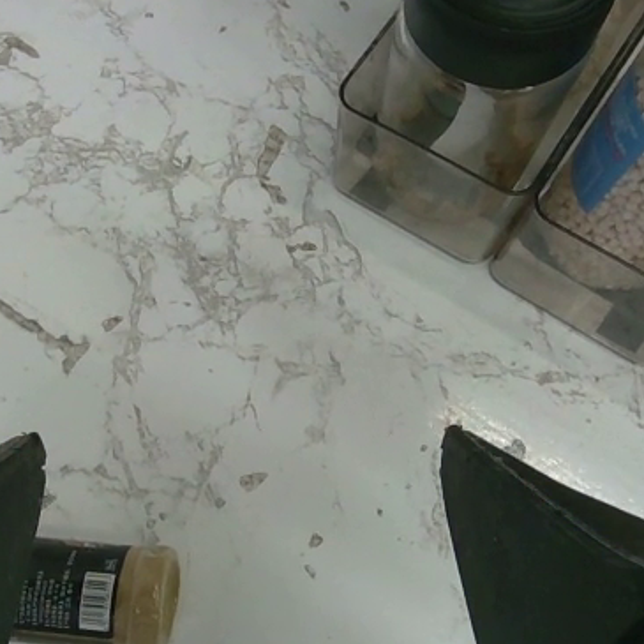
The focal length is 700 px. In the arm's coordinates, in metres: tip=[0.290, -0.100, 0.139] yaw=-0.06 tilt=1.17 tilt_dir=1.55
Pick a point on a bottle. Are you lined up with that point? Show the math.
Bottle: pixel (90, 595)
Where the gripper would land if lowered straight down: (281, 506)
Error right in the picture ≈ -0.062 m
Error up in the picture ≈ -0.032 m
Picture right, in the arm's axes = (cos(yaw), sin(yaw)) = (cos(-0.06), sin(-0.06)) = (0.998, -0.060)
Picture up, in the arm's axes = (-sin(yaw), cos(yaw)) = (0.060, 0.998)
Move = error right × picture right + error up × picture up = -0.062 × (0.998, -0.060) + (-0.032) × (0.060, 0.998) = (-0.064, -0.028) m
Goal = tip + move = (0.290, -0.100) + (-0.064, -0.028) = (0.226, -0.128) m
Distance to move = √((-0.064)² + (-0.028)²) = 0.070 m
Lined up (within 0.02 m)? 0.070 ≥ 0.02, so no
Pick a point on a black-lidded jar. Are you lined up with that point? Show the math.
Black-lidded jar: pixel (503, 16)
Where the gripper would land if lowered straight down: (281, 506)
Error right in the picture ≈ 0.073 m
Error up in the picture ≈ 0.124 m
Picture right, in the arm's axes = (cos(yaw), sin(yaw)) = (cos(-0.06), sin(-0.06)) = (0.998, -0.060)
Picture up, in the arm's axes = (-sin(yaw), cos(yaw)) = (0.060, 0.998)
Move = error right × picture right + error up × picture up = 0.073 × (0.998, -0.060) + 0.124 × (0.060, 0.998) = (0.080, 0.119) m
Goal = tip + move = (0.290, -0.100) + (0.080, 0.119) = (0.370, 0.019) m
Distance to move = √(0.080² + 0.119²) = 0.143 m
Lined up (within 0.02 m)? 0.143 ≥ 0.02, so no
